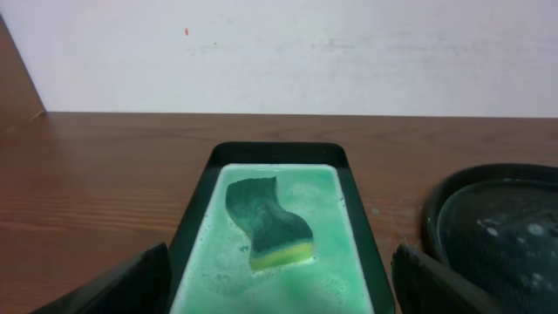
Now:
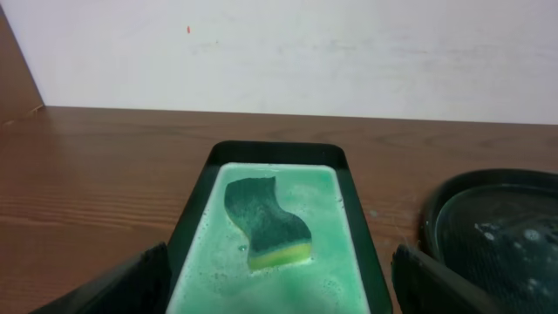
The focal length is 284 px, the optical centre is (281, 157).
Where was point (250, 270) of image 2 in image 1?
[252, 271]
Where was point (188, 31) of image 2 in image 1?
[186, 33]
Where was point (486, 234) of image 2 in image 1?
[488, 229]
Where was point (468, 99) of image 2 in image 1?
[468, 95]
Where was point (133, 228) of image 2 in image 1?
[135, 231]
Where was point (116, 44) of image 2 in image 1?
[115, 48]
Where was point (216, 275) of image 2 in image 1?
[219, 276]
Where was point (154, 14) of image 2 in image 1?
[152, 17]
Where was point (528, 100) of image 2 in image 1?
[529, 94]
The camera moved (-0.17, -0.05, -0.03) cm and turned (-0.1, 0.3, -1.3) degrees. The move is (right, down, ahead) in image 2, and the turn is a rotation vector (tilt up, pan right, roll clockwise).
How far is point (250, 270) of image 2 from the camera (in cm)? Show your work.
Same point in image 1: (252, 271)
Lens distortion: small
Corrected for the turn = (252, 271) rotated by (0.1, -0.3, 1.3) degrees = (248, 270)
Parallax in x = 248 - 250 = -2 px, too small to triangulate
Depth: about 27.4 cm
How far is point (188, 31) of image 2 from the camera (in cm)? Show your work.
Same point in image 1: (186, 33)
Lens distortion: small
Corrected for the turn = (186, 33) rotated by (0.1, -0.3, 1.3) degrees = (187, 30)
Parallax in x = 187 - 188 = -1 px, too small to triangulate
Depth: about 51.7 cm
